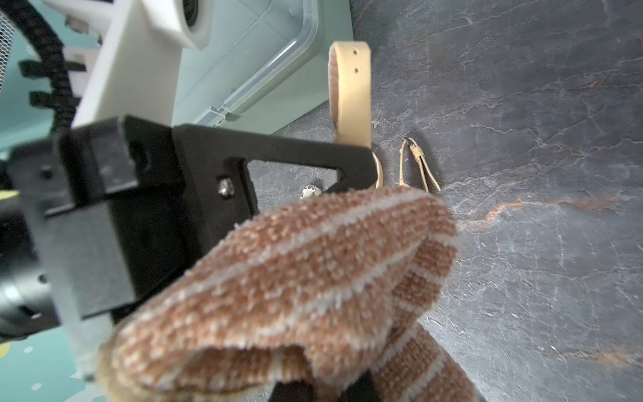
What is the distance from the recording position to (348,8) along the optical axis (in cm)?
36.7

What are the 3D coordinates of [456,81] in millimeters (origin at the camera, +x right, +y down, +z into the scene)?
(145, -120, 266)

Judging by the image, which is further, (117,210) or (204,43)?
(204,43)

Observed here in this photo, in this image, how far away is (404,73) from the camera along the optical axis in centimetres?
30.6

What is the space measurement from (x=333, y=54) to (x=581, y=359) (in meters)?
0.26

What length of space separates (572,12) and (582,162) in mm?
124

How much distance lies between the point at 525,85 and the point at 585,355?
8.15 inches

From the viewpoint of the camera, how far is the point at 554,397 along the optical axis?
0.642 feet

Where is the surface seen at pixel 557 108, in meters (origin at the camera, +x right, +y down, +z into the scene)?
(0.201, -0.073, 0.211)

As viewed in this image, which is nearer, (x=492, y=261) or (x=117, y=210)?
(x=117, y=210)

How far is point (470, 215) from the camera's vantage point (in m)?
0.24

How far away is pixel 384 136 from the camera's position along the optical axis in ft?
1.03

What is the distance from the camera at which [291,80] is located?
32.4cm

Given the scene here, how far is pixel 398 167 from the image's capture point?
0.30 m

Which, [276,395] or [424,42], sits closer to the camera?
[276,395]

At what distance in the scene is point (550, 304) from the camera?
0.663 feet

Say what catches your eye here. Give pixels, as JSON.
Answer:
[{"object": "brown-and-cream striped terry cloth", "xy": [300, 284]}]

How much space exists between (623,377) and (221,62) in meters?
0.44
